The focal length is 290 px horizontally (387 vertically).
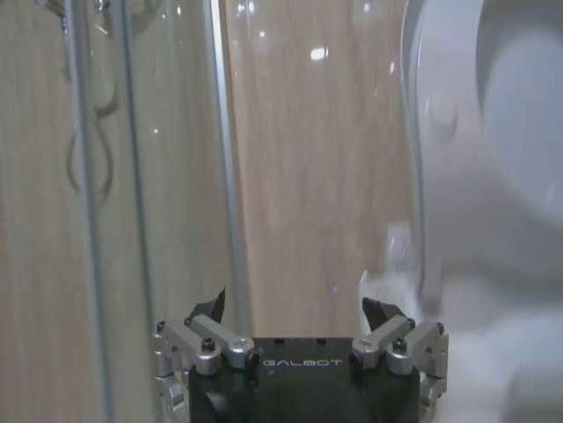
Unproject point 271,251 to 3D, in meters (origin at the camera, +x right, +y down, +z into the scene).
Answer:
(-0.026, 0.072, 0.761)

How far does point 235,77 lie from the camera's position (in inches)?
31.84

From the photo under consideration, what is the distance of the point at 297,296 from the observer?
2.408ft

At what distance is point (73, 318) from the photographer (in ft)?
2.846

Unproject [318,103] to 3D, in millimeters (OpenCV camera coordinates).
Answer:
(99, -224, 760)

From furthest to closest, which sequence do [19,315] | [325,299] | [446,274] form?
[19,315]
[325,299]
[446,274]

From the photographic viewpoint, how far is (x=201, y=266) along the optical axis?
2.243 ft

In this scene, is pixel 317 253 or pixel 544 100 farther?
pixel 317 253

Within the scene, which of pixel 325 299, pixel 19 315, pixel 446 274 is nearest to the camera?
pixel 446 274

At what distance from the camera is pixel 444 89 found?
0.404 metres

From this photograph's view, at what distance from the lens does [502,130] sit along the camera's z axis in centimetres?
43.9

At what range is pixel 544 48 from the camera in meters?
0.440

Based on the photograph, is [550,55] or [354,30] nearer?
[550,55]

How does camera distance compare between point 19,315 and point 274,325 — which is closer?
point 274,325

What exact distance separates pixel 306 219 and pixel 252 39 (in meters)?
0.415

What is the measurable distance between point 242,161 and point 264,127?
0.308 feet

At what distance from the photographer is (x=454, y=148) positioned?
38.7 centimetres

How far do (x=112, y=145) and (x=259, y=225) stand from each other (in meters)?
0.487

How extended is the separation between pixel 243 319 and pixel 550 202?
0.627 meters

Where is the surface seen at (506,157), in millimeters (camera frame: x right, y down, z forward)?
(351, -68, 434)

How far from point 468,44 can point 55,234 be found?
3.664 feet

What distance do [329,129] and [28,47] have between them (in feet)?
3.282

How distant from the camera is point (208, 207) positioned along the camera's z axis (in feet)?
2.314
